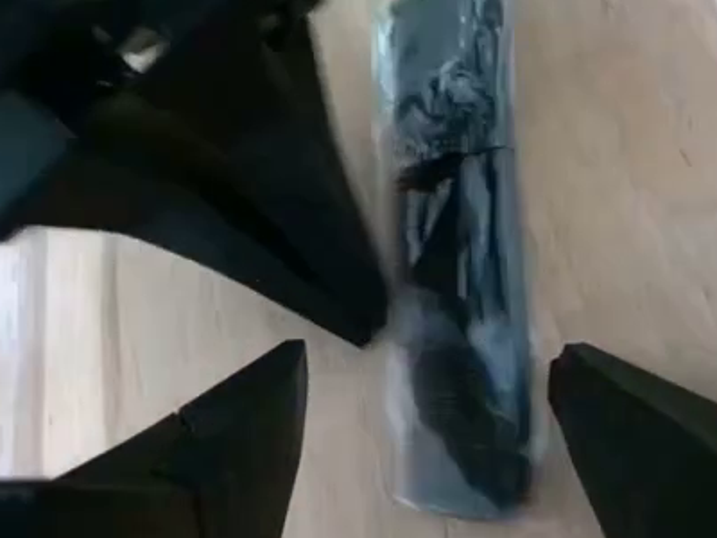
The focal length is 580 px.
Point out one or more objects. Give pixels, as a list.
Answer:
- flat dark toiletry packet (452,244)

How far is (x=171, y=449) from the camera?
0.221ft

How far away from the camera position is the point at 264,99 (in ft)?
0.42

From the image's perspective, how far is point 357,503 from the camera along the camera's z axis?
0.440ft

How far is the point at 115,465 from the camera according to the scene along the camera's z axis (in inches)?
2.52

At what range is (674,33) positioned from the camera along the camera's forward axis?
0.11m

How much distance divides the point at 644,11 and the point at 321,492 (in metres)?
0.13

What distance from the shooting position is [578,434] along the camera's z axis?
0.10m

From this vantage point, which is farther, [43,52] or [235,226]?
[235,226]

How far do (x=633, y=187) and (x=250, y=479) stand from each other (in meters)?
0.09

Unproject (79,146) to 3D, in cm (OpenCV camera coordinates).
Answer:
(-5.2, -2.3, 11.3)

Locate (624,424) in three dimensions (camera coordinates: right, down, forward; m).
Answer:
(0.038, 0.022, 0.083)

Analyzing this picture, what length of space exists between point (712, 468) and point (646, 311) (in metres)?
0.04

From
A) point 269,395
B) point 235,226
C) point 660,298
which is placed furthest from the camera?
point 235,226

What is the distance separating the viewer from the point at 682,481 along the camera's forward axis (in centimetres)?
7.0

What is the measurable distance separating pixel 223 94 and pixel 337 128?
4.4 centimetres

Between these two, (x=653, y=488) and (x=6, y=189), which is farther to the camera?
(x=6, y=189)

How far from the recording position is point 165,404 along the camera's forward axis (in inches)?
7.19
